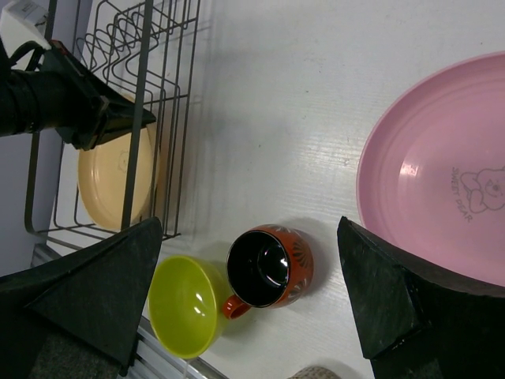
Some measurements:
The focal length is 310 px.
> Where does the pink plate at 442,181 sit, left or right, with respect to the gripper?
Right
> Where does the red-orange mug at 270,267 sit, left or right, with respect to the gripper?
Right
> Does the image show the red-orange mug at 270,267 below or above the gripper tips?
Below
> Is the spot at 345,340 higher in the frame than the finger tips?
No
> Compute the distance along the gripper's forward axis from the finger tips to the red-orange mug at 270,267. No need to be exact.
Around 7cm
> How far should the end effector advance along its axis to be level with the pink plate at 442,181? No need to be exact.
Around 9cm
